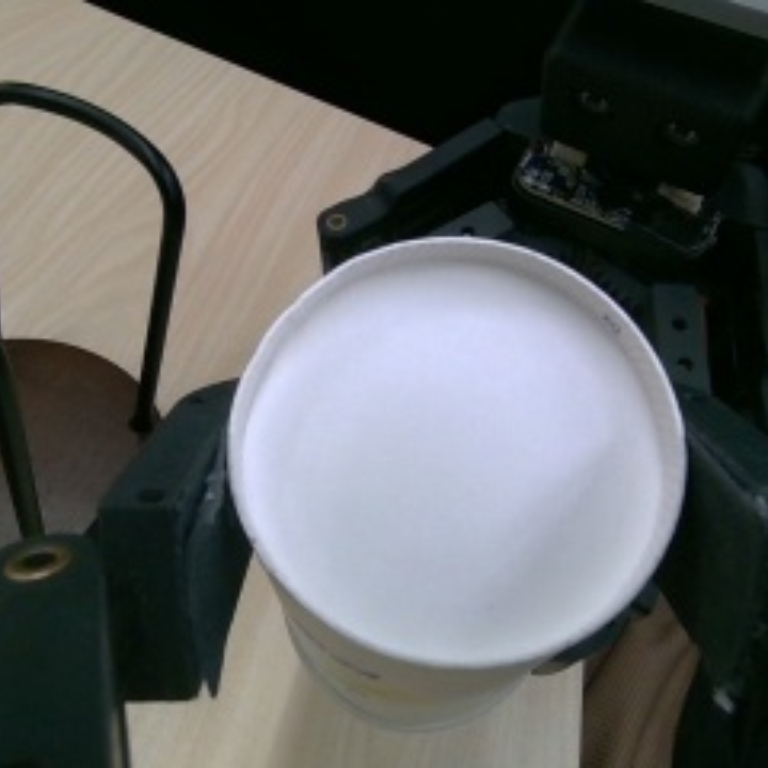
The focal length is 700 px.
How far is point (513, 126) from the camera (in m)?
0.179
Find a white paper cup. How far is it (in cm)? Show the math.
Pixel: (456, 436)
Endpoints: (277, 586), (635, 327)
Size in pixels = √((635 - 277)² + (586 - 327)²) = 442 px
Actual size ≈ 5.2 cm
Distance from the camera = focal length · actual size / size in pixels = 700 · 5.2 / 442 = 8.2 cm
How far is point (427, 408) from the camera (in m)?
0.083
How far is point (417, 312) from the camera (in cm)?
8.6
